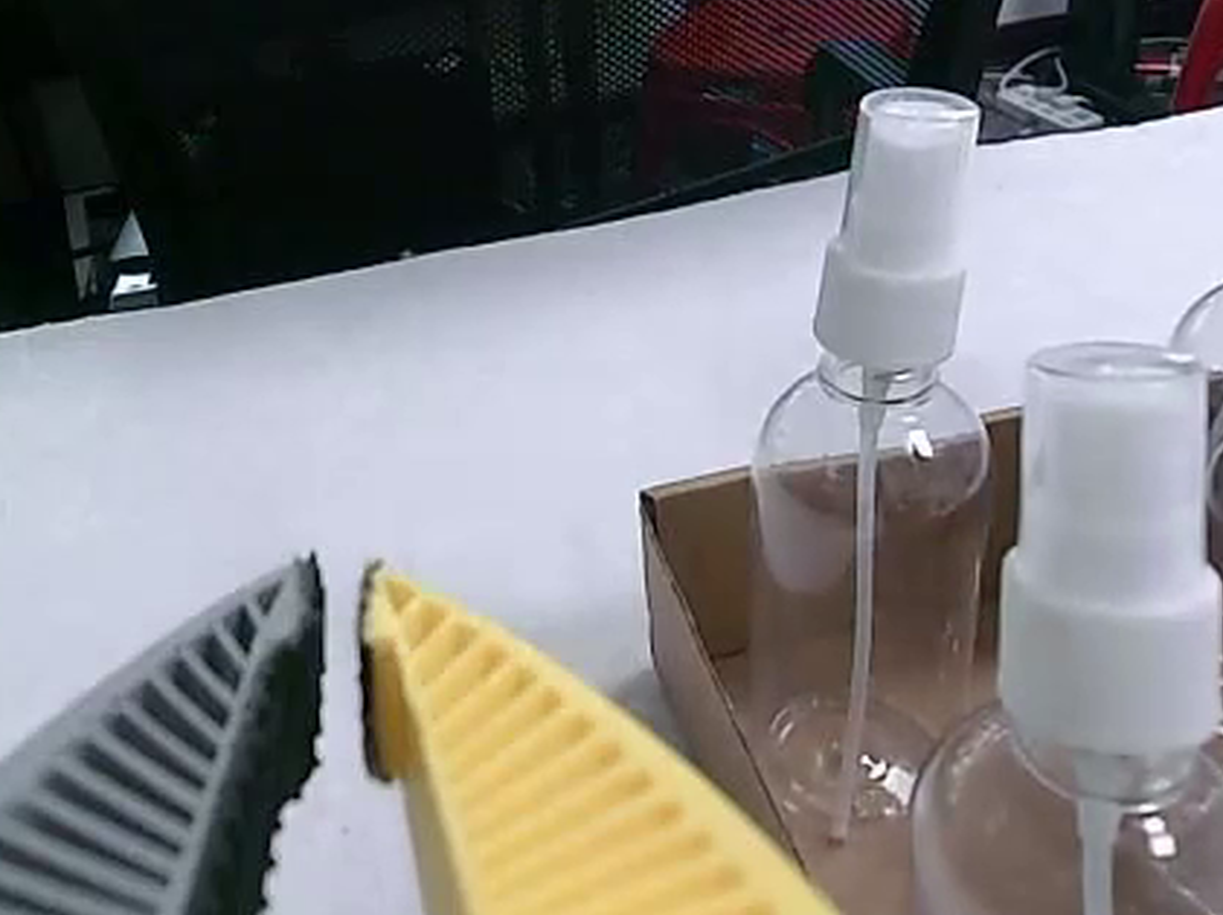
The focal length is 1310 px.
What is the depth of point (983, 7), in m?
0.665
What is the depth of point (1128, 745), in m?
0.151
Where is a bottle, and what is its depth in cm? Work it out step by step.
Pixel: (870, 472)
Edge pixels: (753, 462), (989, 467)
Span in the image = sqrt((989 - 753)^2 + (467 - 462)^2) = 236 px
Physical span ≈ 4.2 cm
Depth = focal length * physical span / span in the image = 1310 * 4.2 / 236 = 23.3 cm
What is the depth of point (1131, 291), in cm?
42.0
